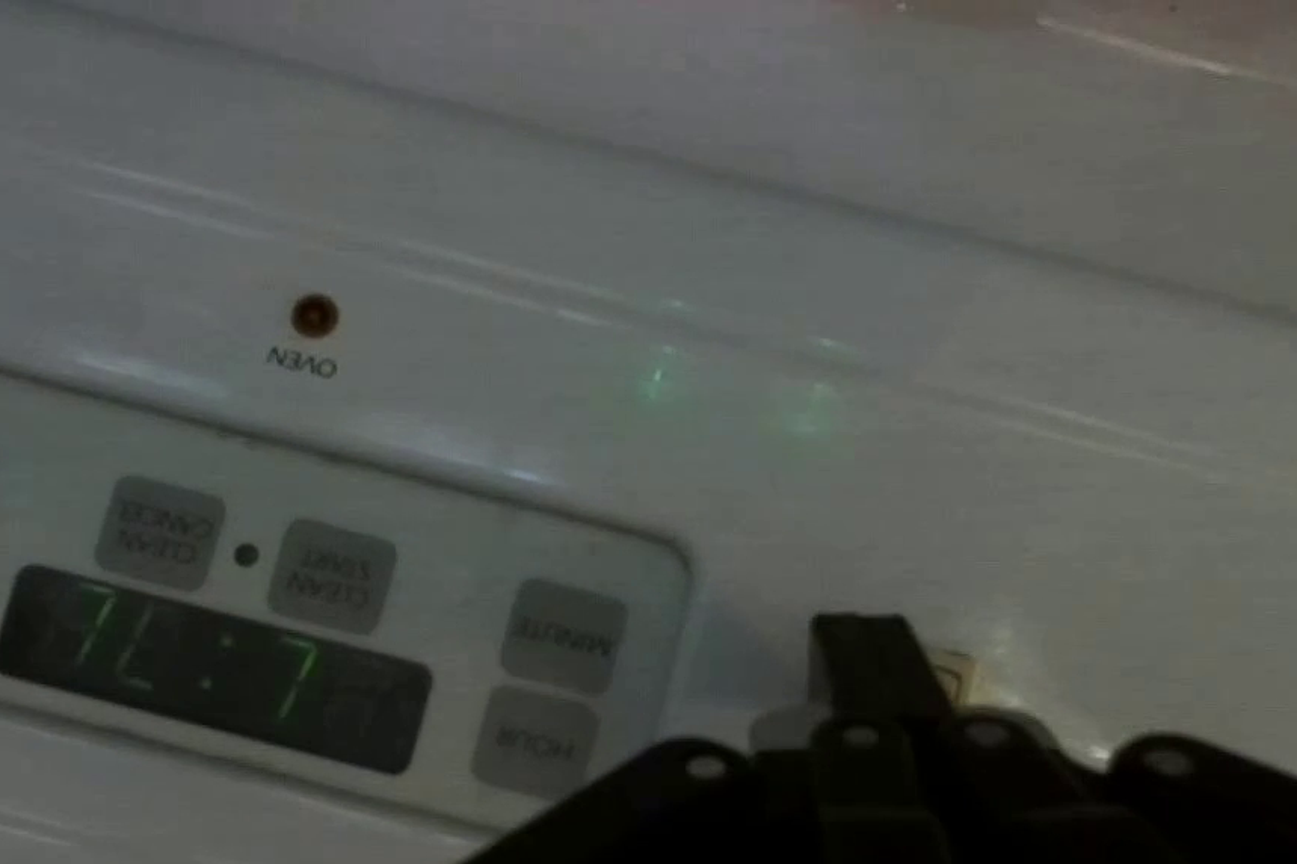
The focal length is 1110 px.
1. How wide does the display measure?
about 0.018 m
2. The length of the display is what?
about 0.071 m
